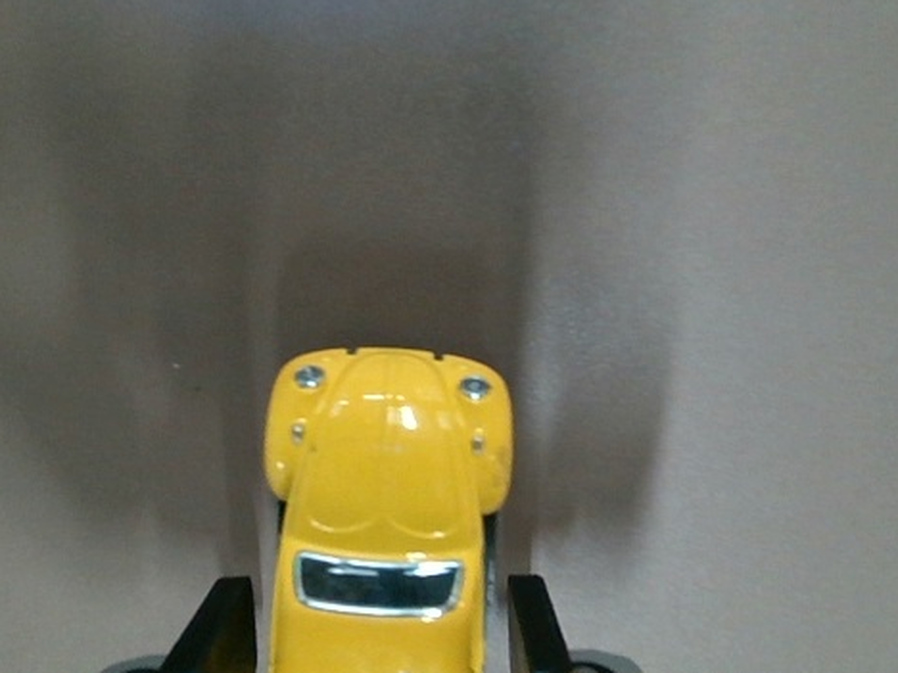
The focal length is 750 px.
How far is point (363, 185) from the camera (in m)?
0.143
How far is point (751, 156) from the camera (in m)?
0.142
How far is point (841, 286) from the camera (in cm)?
14.6
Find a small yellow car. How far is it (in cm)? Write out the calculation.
Position in the image: (384, 440)
Opposite edges: (277, 569), (484, 572)
Apparent span = √((484 - 277)² + (572 - 569)²) = 207 px
Physical span ≈ 3.4 cm
Distance = focal length × physical span / apparent span = 750 × 3.4 / 207 = 12.3 cm
